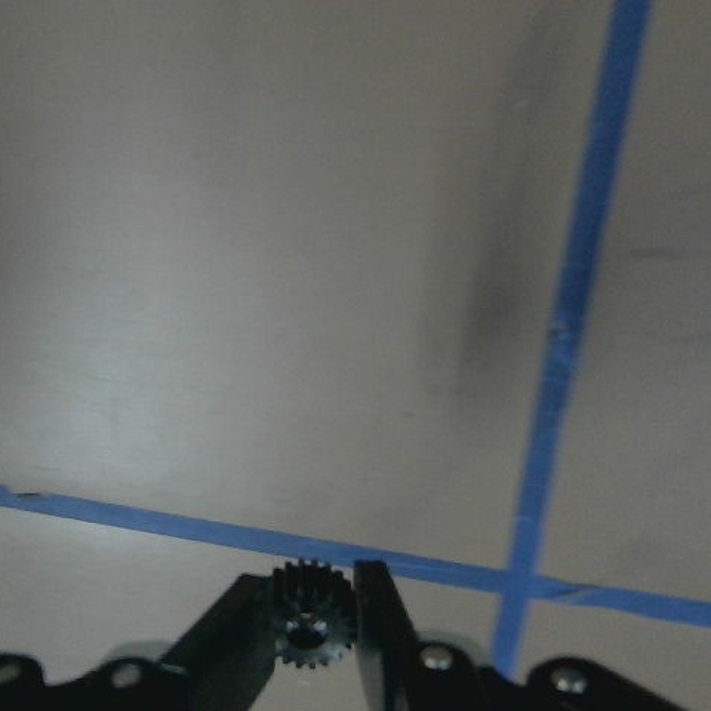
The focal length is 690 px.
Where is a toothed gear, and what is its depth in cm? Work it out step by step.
Location: (314, 600)
Edges: (314, 562), (314, 667)
Apparent size = 667 - 562 = 105 px
Real size ≈ 2.1 cm
Depth = focal length · real size / apparent size = 690 · 2.1 / 105 = 13.8 cm
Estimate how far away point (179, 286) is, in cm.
23.1
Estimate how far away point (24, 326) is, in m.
0.25
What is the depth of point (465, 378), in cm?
22.4
